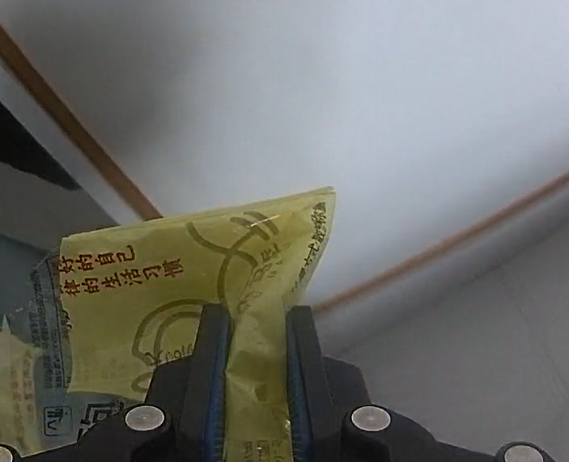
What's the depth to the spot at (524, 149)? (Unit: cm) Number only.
44.2

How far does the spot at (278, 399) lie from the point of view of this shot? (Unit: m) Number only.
0.115

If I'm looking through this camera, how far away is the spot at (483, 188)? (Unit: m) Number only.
0.467

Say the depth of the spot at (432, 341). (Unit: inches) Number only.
23.3

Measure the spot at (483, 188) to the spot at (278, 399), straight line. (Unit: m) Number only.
0.412

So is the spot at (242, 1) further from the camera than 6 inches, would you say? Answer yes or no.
yes

